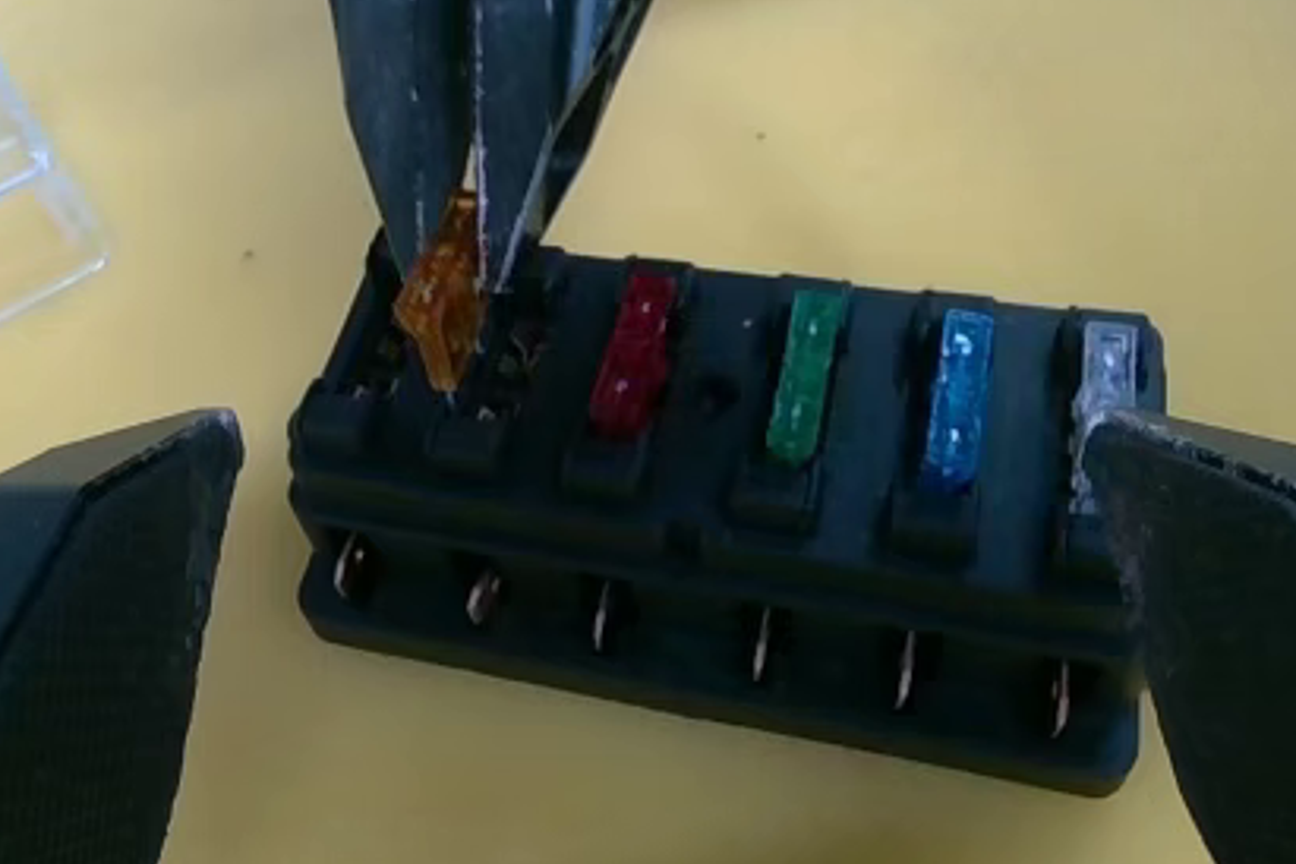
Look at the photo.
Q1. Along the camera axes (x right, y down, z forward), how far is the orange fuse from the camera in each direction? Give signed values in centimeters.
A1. (-1.0, -0.4, 12.3)

